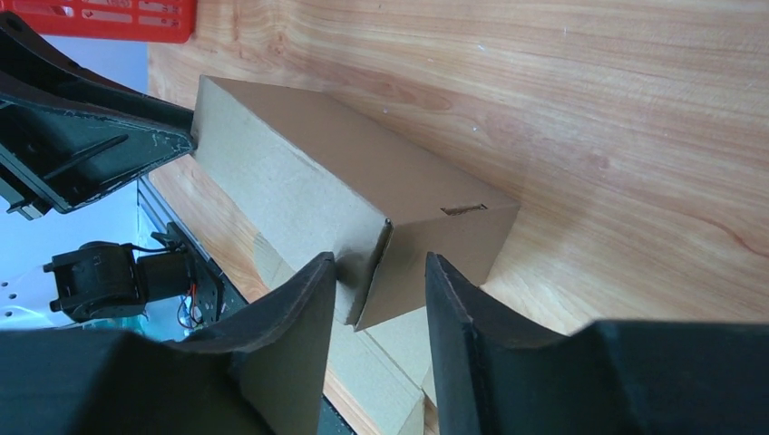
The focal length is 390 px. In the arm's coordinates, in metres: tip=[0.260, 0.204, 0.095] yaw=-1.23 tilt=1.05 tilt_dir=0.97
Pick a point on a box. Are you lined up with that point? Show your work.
Box: at (337, 188)
Where the gripper would land if lowered straight down: (365, 262)
Error right in the image ≈ -0.005 m
Error up in the image ≈ 0.028 m
Image right, in the arm's axes = (cos(yaw), sin(yaw)) = (cos(-1.23), sin(-1.23)) = (0.334, -0.942)
Image up, in the arm's axes = (-sin(yaw), cos(yaw)) = (0.942, 0.334)
Move = error right · image right + error up · image up = -0.005 · (0.334, -0.942) + 0.028 · (0.942, 0.334) = (0.025, 0.014) m
Target = tip + move = (0.260, 0.204) + (0.025, 0.014) = (0.285, 0.218) m
Distance to move = √(0.025² + 0.014²) = 0.029 m
Lined up (within 0.02 m)? 0.029 ≥ 0.02, so no
